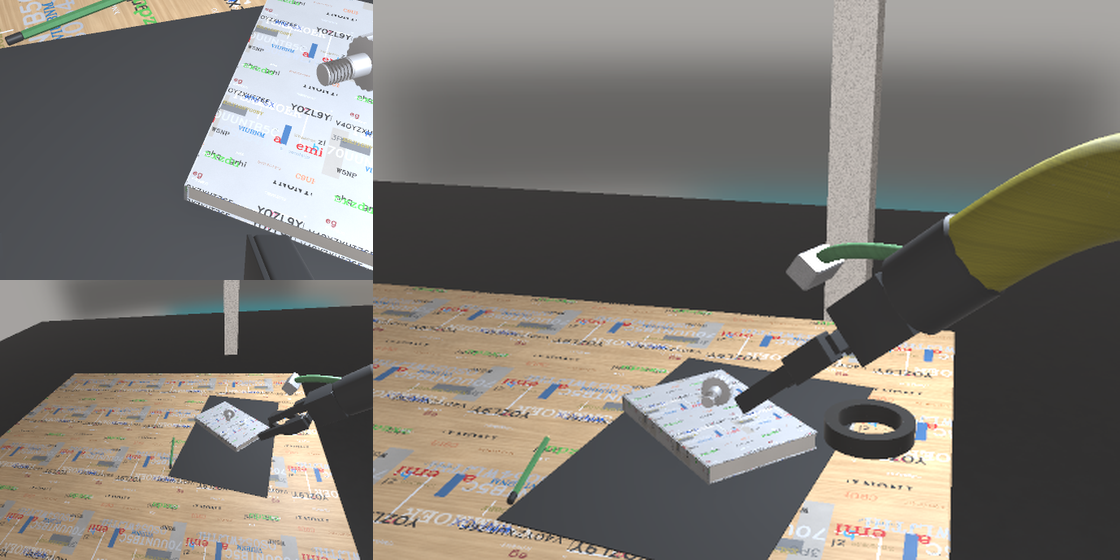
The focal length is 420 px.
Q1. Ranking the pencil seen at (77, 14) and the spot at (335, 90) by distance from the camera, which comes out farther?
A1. pencil seen at (77, 14)

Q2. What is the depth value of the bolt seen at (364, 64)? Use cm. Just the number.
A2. 27.9

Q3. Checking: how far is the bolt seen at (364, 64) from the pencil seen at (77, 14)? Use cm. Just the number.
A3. 23.6

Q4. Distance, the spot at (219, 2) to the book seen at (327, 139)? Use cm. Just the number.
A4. 17.6

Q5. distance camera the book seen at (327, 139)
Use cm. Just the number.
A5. 27.7

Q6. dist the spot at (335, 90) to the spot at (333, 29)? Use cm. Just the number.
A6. 6.4

